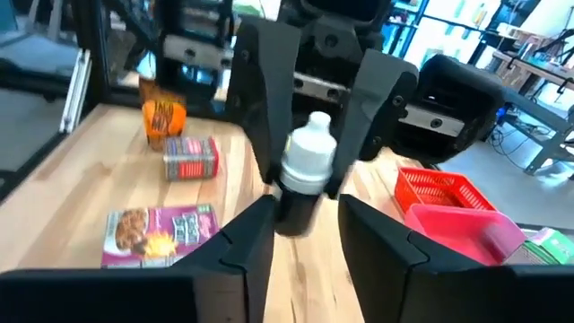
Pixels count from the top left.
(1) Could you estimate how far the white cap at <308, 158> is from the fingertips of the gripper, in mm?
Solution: 29 mm.
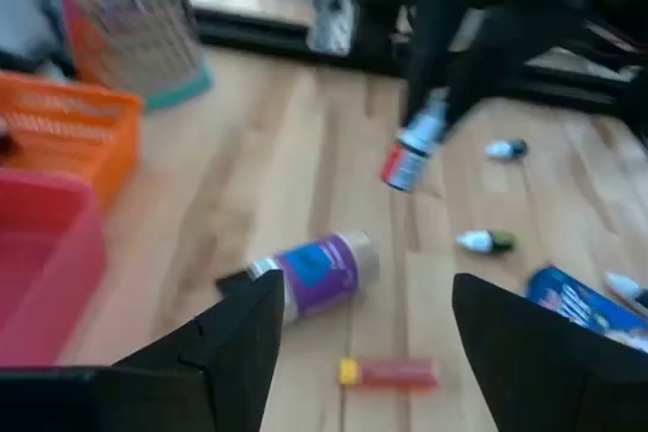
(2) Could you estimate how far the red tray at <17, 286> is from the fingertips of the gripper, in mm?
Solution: 285 mm.
